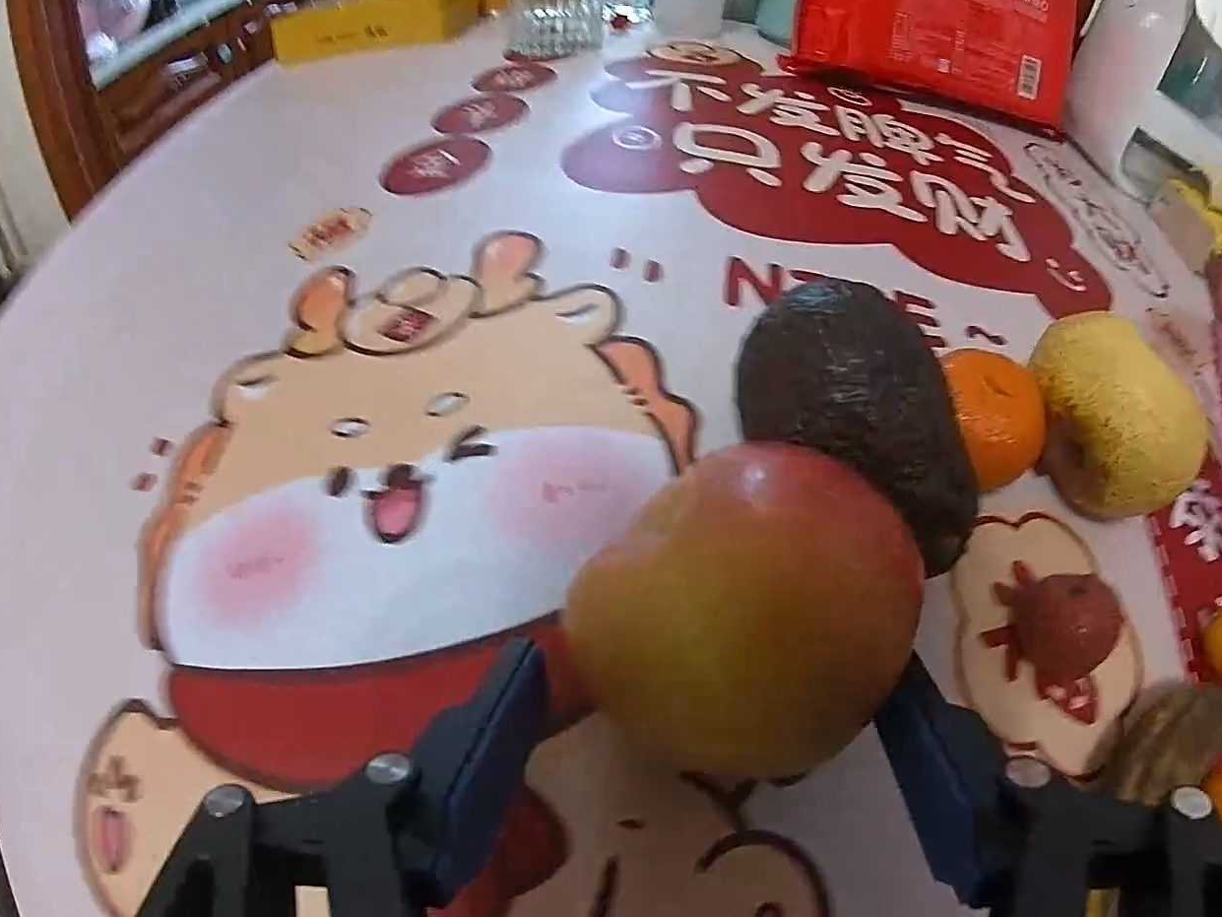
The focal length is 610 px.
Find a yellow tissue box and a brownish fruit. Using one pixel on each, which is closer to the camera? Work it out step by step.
Yellow tissue box: pixel (433, 14), depth ≈ 34.2 cm
Brownish fruit: pixel (744, 627), depth ≈ 8.9 cm
Depths: 8.9 < 34.2
Answer: brownish fruit
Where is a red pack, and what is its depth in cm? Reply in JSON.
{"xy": [909, 5], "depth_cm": 33.2}
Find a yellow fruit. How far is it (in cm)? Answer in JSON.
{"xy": [1127, 427], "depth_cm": 14.9}
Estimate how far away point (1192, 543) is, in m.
0.196
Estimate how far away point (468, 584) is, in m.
0.145
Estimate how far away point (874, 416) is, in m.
0.132
